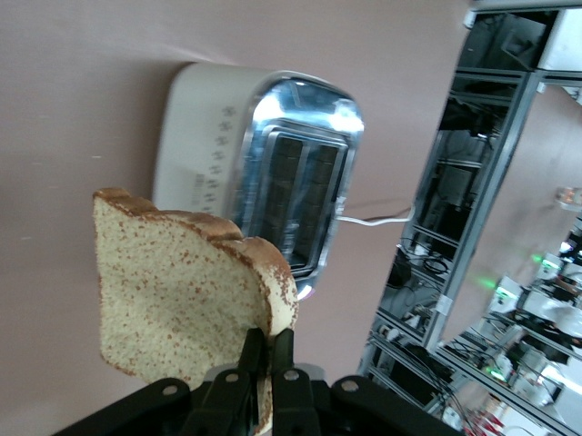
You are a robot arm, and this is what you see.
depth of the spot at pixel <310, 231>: 0.396 m
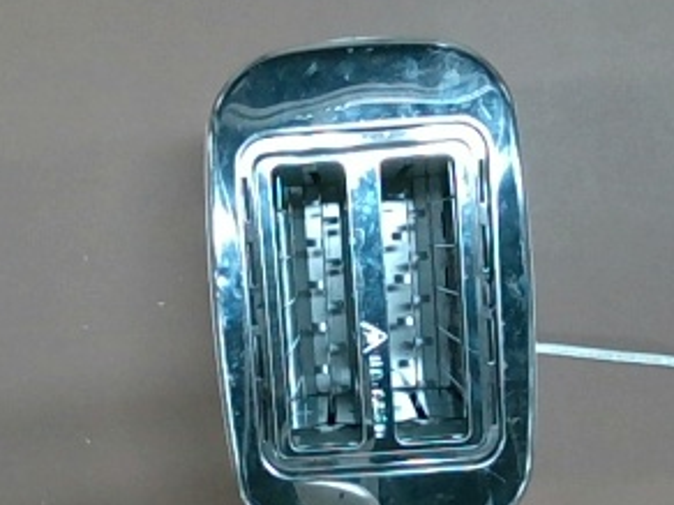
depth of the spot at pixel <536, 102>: 0.608 m
